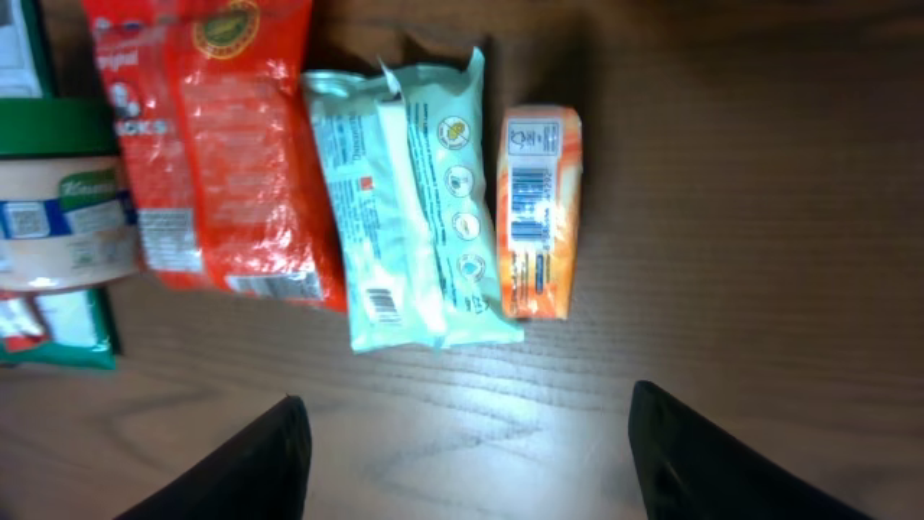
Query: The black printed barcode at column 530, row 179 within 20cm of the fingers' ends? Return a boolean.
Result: true
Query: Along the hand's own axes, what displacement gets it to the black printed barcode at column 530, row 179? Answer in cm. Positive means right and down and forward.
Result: 2, -3, 8
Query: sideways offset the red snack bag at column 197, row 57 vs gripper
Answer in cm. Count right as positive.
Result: -11
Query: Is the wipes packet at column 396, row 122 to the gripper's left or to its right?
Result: left
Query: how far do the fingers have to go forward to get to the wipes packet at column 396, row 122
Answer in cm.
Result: 12
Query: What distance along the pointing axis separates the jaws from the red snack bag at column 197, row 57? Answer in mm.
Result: 131
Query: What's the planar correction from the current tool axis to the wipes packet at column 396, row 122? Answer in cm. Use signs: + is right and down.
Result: -3, -4
